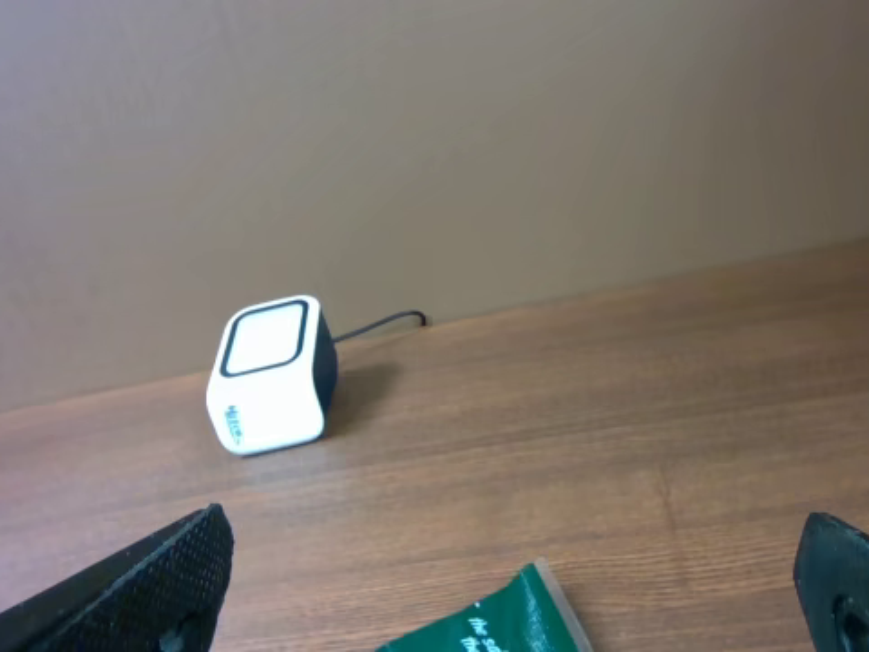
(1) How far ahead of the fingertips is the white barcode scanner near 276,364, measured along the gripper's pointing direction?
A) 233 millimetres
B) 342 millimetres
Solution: B
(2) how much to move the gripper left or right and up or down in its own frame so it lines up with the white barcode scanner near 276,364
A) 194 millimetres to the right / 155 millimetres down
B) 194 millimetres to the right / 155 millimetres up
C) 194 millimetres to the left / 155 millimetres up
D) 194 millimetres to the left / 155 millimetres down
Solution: D
